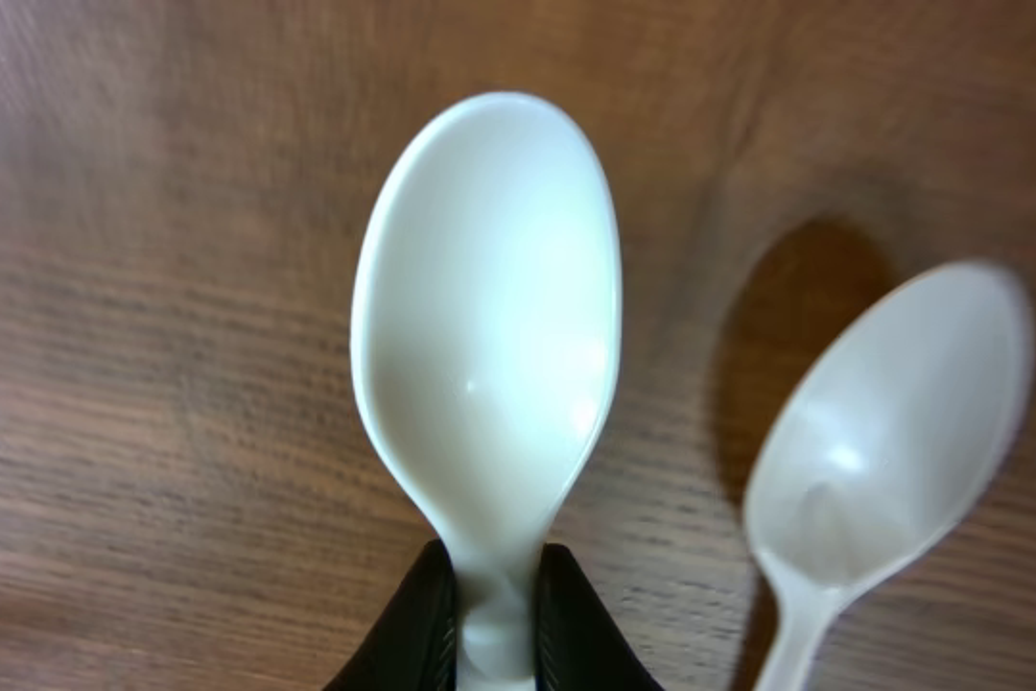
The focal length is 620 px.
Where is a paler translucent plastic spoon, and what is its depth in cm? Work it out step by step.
Pixel: (887, 452)
Edge pixels: (768, 576), (1024, 288)
Apparent size = √((1024 − 768)² + (576 − 288)²) = 385 px
Real size ≈ 6.4 cm
Depth = focal length × real size / apparent size = 620 × 6.4 / 385 = 10.3 cm
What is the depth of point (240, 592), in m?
0.12
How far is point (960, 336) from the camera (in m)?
0.09
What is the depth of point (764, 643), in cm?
12.2
